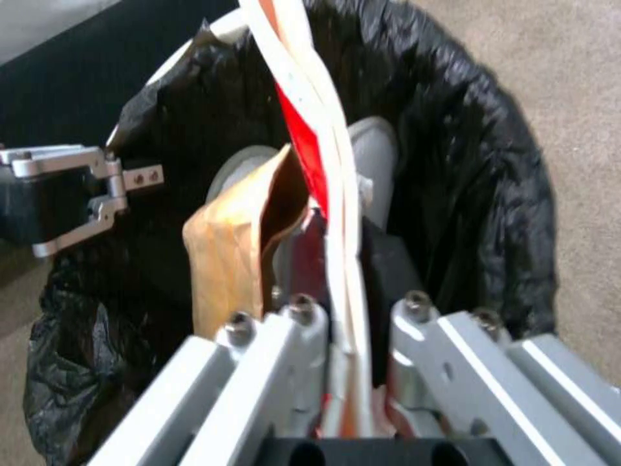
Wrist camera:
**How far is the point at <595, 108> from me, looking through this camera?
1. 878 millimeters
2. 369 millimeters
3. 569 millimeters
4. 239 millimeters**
3. 569 millimeters

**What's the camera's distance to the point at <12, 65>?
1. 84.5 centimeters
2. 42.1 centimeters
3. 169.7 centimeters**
2. 42.1 centimeters

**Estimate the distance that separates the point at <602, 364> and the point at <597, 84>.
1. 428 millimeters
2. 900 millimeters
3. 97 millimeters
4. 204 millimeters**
1. 428 millimeters

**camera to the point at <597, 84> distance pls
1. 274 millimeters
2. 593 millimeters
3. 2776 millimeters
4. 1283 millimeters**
2. 593 millimeters

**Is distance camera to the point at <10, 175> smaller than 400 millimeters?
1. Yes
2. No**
1. Yes

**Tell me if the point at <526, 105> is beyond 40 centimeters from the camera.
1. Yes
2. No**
1. Yes

